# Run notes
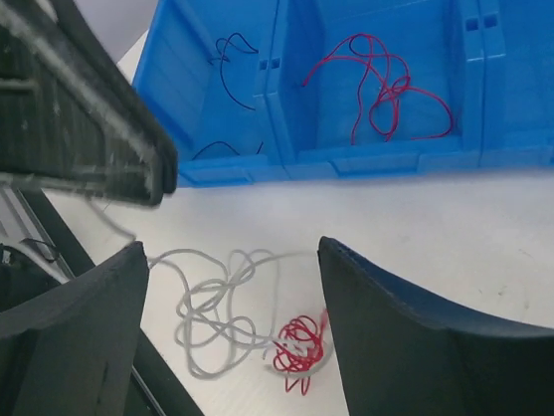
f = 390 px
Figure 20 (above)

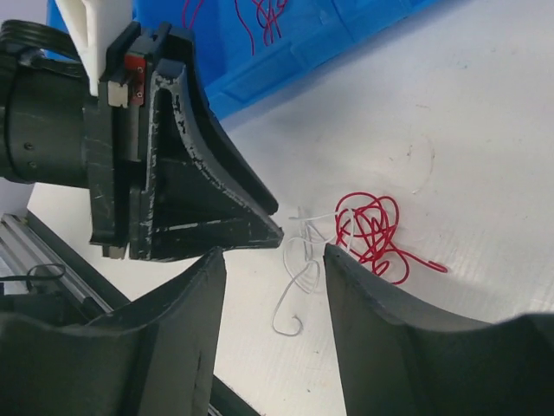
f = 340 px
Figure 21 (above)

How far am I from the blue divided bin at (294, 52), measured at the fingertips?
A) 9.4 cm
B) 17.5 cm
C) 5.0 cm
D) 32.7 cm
B) 17.5 cm
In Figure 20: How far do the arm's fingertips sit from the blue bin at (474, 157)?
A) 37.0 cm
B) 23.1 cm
B) 23.1 cm
